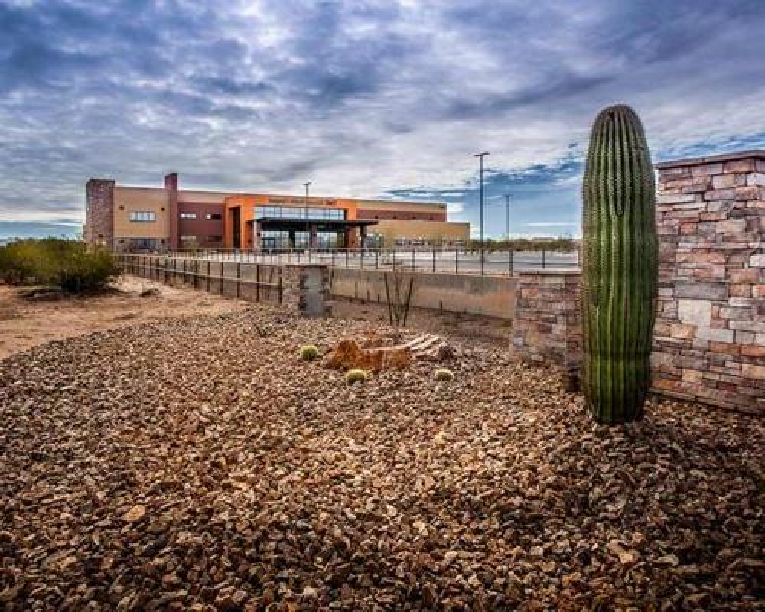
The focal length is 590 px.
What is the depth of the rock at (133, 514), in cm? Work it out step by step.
Opposite edges: (126, 522), (144, 505)
Real span ≈ 16.8 cm
Apparent span = √((144 - 126)² + (522 - 505)²) = 25 px
Distance = focal length · real span / apparent span = 590 · 16.8 / 25 = 396.5 cm
